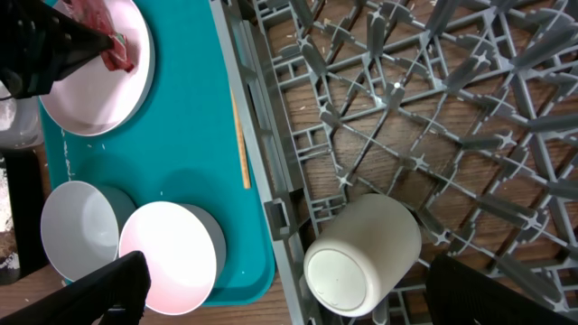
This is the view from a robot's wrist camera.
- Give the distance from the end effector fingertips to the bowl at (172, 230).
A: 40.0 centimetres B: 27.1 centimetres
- B
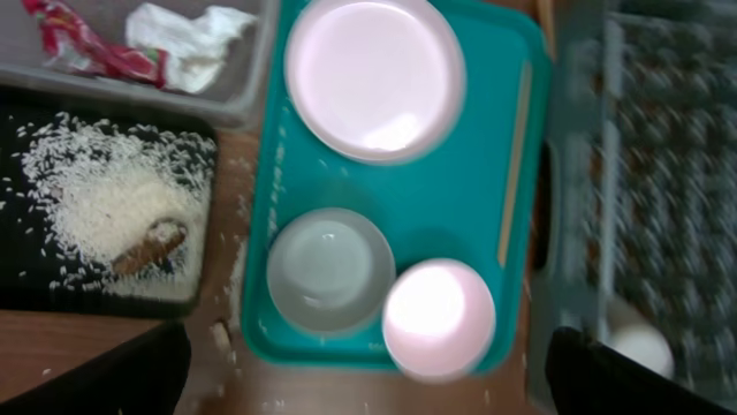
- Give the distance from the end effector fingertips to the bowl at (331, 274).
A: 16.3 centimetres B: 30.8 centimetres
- B
